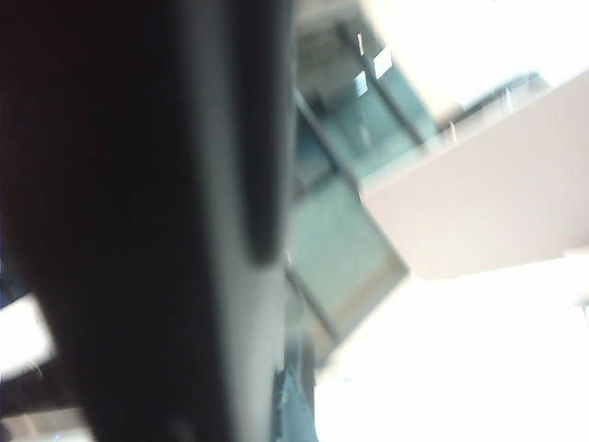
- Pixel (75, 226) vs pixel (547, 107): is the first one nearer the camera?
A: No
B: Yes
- B: Yes
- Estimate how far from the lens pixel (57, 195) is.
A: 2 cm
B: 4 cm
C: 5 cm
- C: 5 cm
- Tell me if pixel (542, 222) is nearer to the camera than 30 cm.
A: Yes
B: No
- B: No
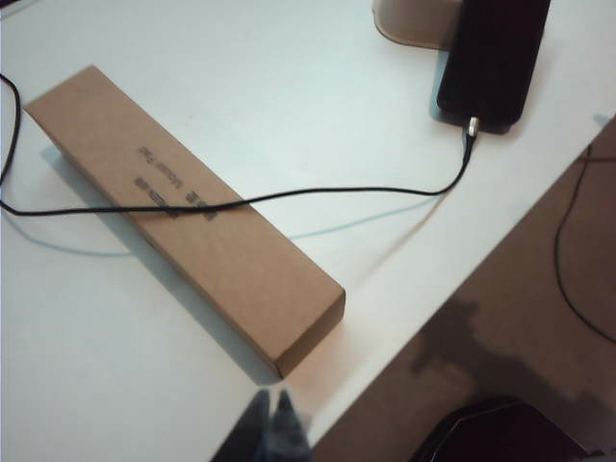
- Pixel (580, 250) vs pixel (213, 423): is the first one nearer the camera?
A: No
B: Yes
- A: No
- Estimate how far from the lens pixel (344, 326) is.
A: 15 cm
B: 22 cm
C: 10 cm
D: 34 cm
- D: 34 cm
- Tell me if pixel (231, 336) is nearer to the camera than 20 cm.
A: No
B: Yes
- A: No
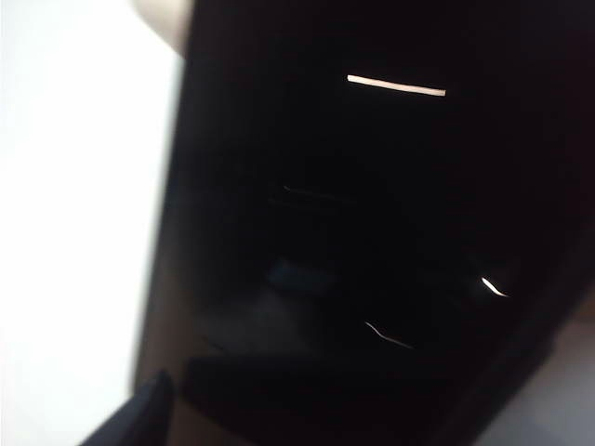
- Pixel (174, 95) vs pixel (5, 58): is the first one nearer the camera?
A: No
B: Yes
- B: Yes
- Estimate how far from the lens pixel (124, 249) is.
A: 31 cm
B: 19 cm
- B: 19 cm
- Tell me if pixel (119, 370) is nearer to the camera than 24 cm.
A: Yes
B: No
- A: Yes
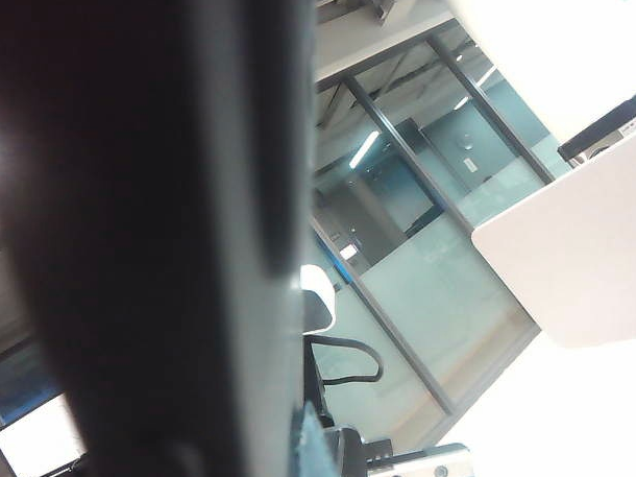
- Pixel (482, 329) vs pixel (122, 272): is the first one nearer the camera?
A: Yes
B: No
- B: No
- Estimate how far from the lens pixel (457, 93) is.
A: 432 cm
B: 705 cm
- A: 432 cm
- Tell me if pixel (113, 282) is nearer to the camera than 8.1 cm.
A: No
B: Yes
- B: Yes
